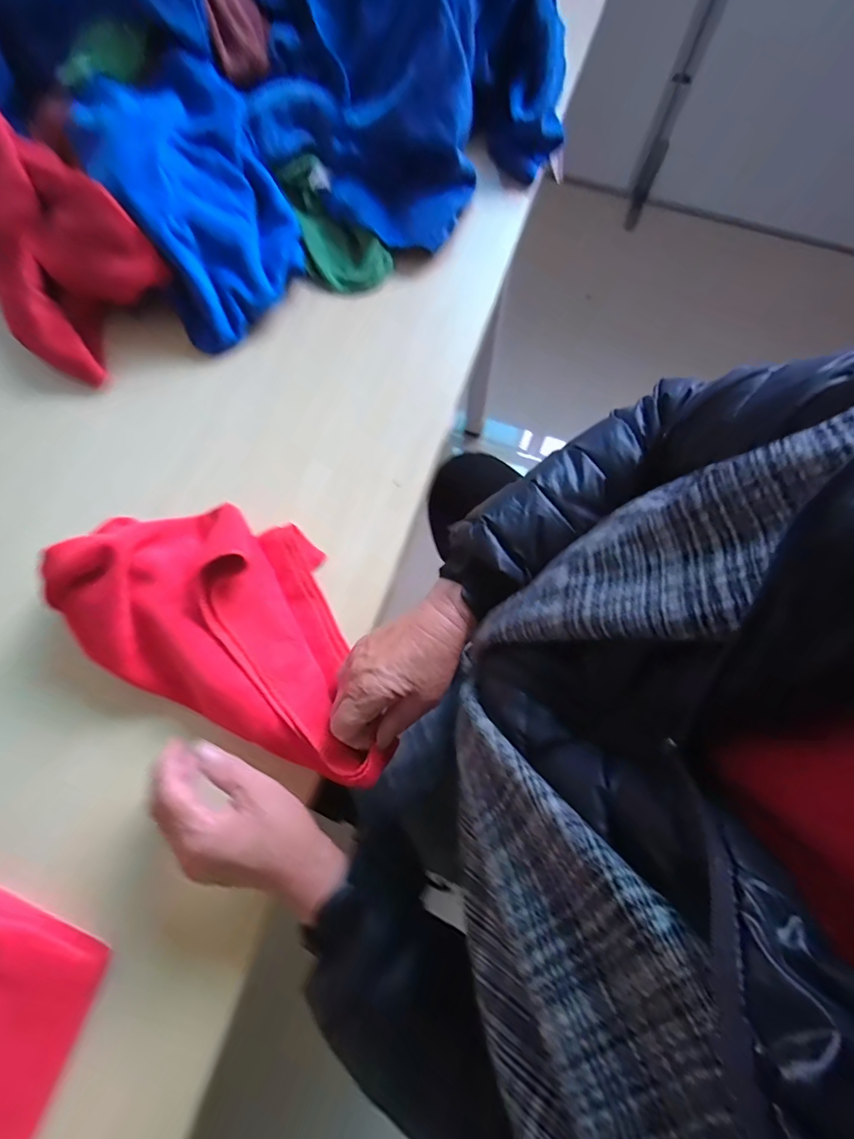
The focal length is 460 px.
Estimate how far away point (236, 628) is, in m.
0.337
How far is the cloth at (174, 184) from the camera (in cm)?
48.2
